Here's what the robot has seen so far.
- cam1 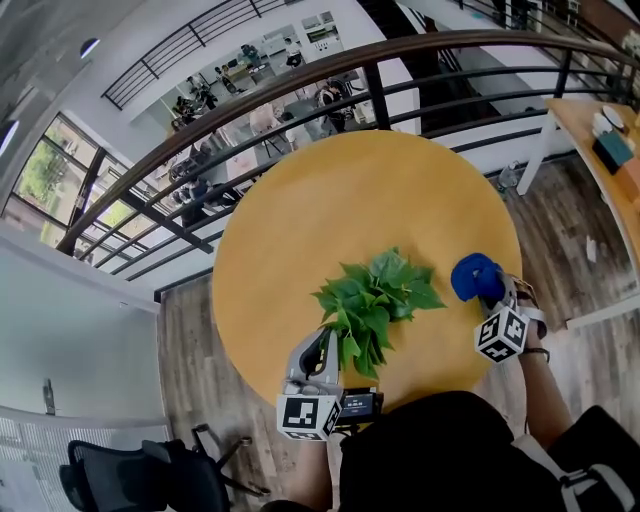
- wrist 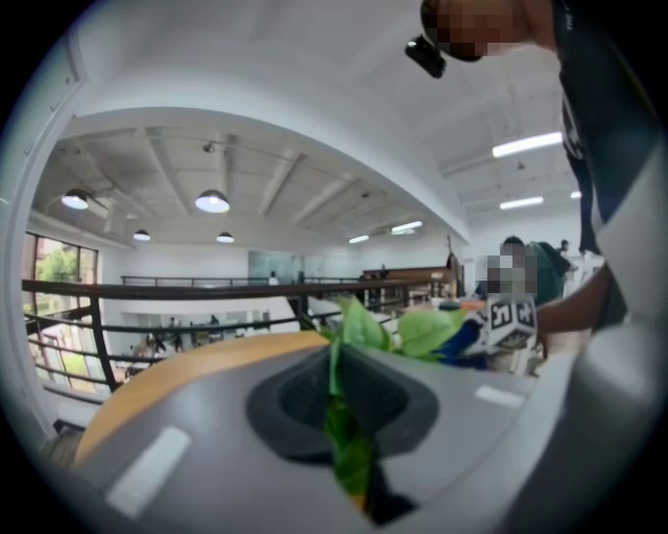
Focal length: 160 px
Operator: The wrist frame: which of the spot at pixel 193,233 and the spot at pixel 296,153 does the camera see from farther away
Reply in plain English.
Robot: Ranking the spot at pixel 193,233 and the spot at pixel 296,153 by depth, the farther comes out as the spot at pixel 193,233.
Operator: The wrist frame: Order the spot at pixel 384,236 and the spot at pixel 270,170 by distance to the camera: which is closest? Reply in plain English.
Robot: Comparing the spot at pixel 384,236 with the spot at pixel 270,170, the nearer to the camera is the spot at pixel 270,170.
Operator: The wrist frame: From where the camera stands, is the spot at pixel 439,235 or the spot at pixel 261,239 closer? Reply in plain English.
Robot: From the camera's viewpoint, the closer of the spot at pixel 439,235 and the spot at pixel 261,239 is the spot at pixel 439,235.
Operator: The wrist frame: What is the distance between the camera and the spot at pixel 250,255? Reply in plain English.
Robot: Measured from the camera, the spot at pixel 250,255 is 5.88 m away.
